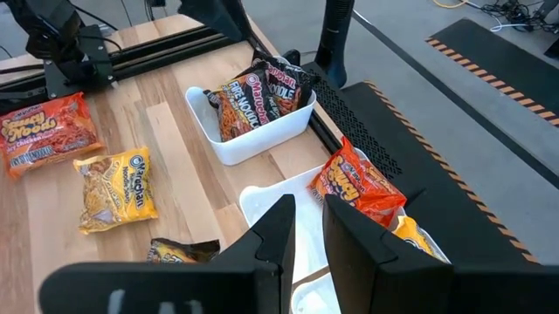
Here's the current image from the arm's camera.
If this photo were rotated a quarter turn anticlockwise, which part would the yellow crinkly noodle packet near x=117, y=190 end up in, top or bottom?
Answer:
Bottom.
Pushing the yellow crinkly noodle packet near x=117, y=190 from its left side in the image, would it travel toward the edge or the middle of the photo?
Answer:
The middle.
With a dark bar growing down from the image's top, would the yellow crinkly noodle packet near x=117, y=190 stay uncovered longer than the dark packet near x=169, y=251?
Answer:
No.
